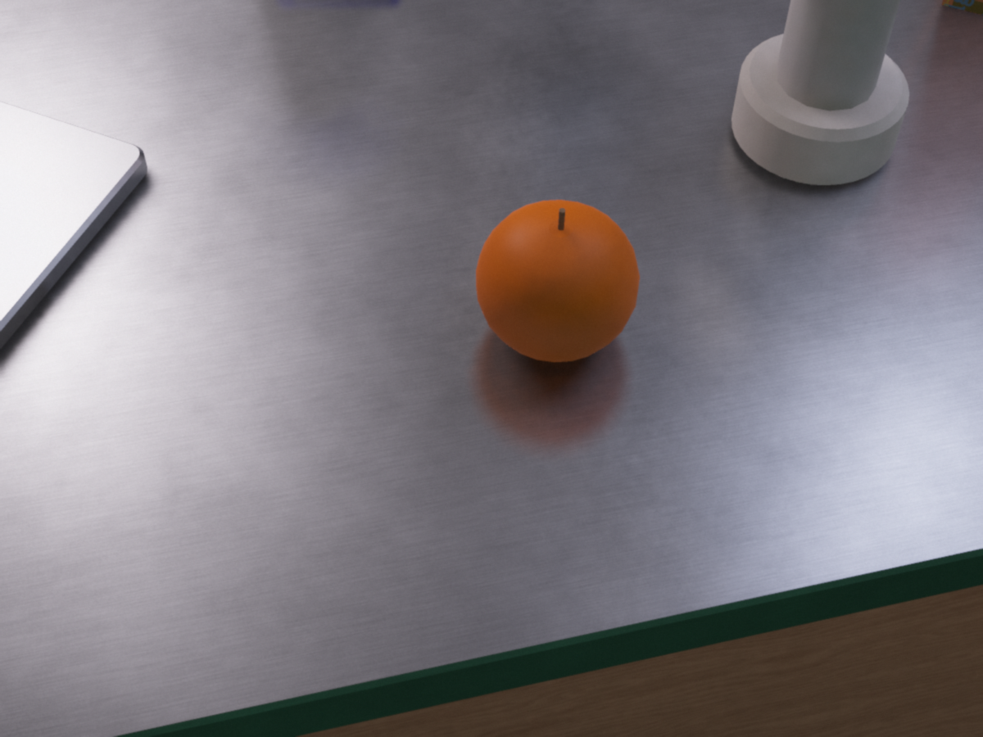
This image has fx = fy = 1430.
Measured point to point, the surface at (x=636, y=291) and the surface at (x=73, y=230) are 251 mm apart.
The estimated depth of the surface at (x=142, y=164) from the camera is 661 mm.
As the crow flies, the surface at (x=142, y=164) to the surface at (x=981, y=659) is 1089 mm.
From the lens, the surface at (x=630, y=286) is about 572 mm away.
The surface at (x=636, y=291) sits 579 mm from the camera.
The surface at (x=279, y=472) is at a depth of 567 mm.
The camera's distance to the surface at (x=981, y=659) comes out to 1440 mm.
